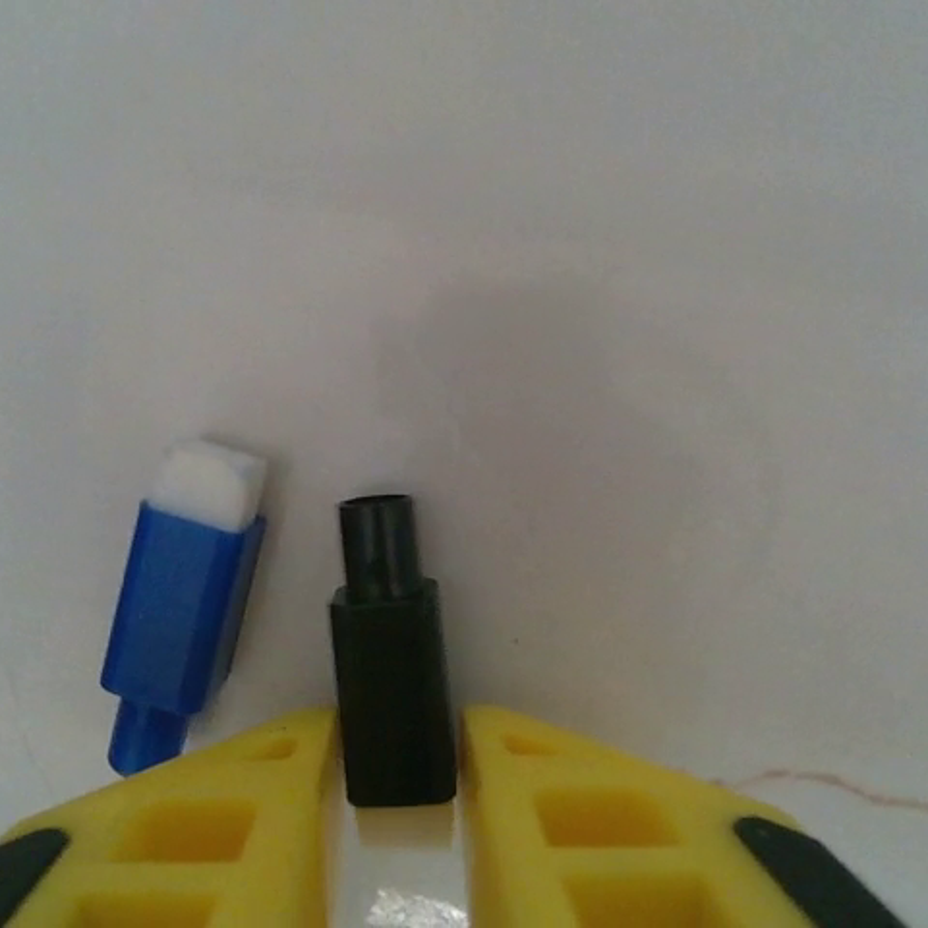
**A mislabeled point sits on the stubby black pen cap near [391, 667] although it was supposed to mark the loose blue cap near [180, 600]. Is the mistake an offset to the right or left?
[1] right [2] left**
[1] right

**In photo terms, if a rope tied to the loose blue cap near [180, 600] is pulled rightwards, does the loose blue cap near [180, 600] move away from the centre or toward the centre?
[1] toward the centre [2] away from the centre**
[1] toward the centre

